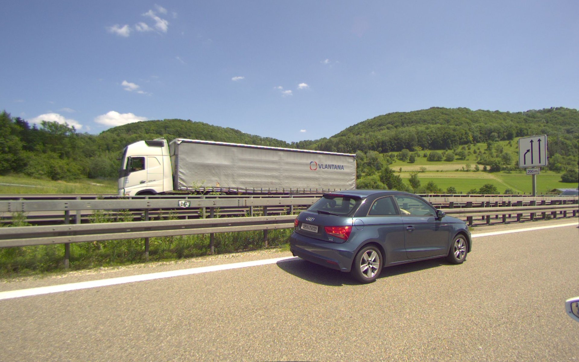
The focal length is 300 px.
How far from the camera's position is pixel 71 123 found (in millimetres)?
59517

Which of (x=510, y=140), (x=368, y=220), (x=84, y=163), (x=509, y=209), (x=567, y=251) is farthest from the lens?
(x=84, y=163)

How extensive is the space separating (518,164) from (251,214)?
16.3m

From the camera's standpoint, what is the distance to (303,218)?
4447 millimetres

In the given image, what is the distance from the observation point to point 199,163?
18.2m

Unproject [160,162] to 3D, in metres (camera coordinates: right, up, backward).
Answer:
(-7.25, 1.09, -16.41)

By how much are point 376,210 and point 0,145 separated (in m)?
62.4

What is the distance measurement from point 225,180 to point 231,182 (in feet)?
1.42

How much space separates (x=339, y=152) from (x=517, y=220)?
12210mm

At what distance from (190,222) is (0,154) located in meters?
57.6

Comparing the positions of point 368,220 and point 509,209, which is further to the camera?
point 509,209

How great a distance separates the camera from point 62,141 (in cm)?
5684

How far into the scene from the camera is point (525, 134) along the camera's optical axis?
16433 mm

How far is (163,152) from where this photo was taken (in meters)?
16.8

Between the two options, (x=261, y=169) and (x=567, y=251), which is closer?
(x=567, y=251)

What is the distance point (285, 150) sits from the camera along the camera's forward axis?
20607 mm

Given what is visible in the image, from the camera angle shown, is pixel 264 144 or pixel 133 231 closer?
pixel 133 231

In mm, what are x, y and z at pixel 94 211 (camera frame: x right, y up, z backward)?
(-4095, -559, -6156)

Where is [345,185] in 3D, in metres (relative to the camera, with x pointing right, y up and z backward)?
(4.22, -0.21, -23.36)

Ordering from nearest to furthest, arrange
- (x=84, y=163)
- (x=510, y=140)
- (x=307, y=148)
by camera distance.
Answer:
1. (x=510, y=140)
2. (x=307, y=148)
3. (x=84, y=163)

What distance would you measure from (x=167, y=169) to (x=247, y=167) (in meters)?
4.82

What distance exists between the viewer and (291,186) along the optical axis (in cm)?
2097

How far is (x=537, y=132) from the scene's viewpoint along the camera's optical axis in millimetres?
15980
